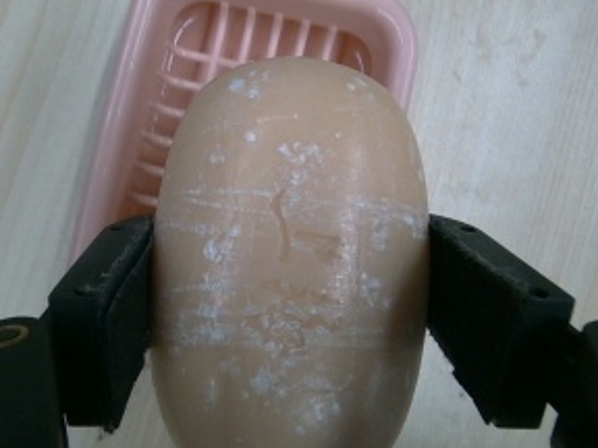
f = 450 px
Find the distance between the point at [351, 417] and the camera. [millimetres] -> 79
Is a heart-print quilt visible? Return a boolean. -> false
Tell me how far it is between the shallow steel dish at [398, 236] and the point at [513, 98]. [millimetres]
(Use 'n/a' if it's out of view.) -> n/a
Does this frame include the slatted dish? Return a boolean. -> true
